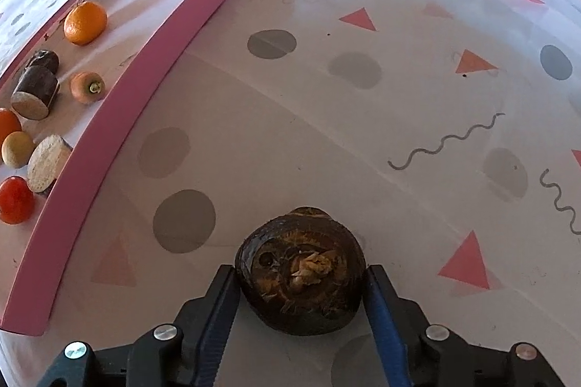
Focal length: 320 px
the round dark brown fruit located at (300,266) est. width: 4.5 cm
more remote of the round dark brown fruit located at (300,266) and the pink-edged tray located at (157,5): the pink-edged tray
